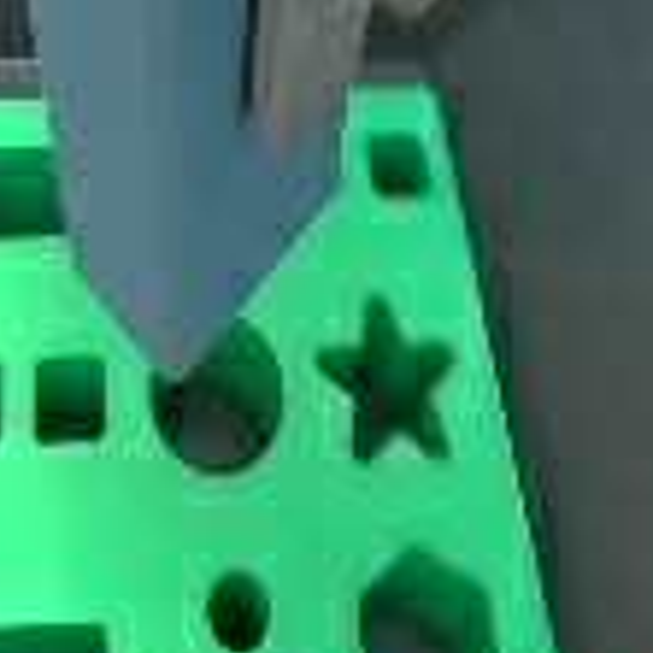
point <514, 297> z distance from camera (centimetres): 44
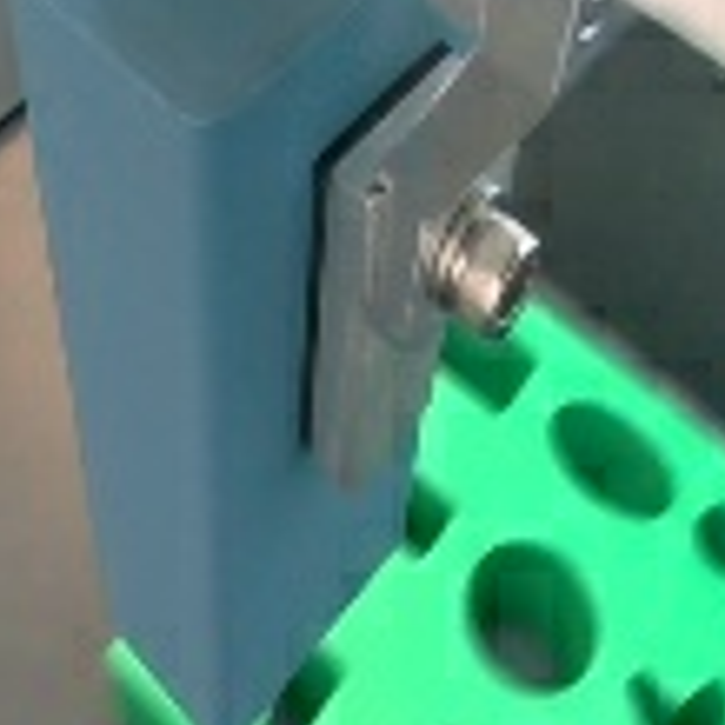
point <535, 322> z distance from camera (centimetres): 50
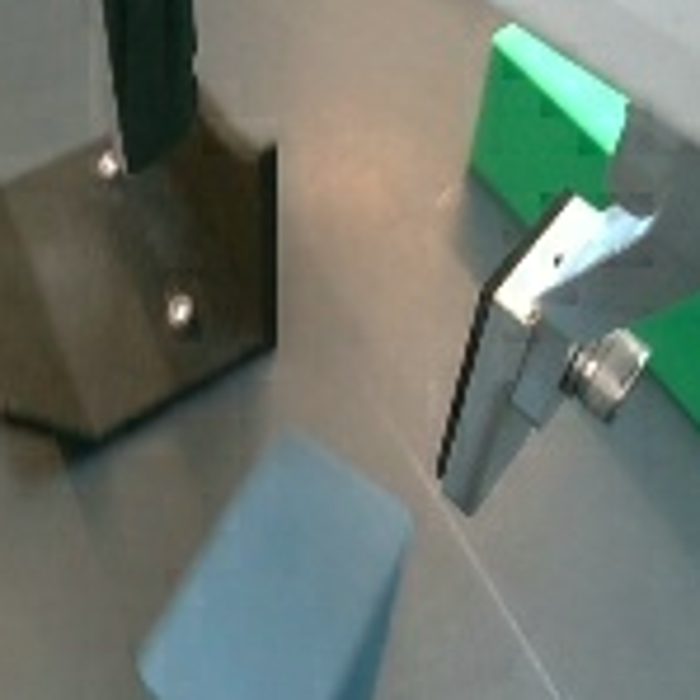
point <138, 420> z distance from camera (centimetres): 27
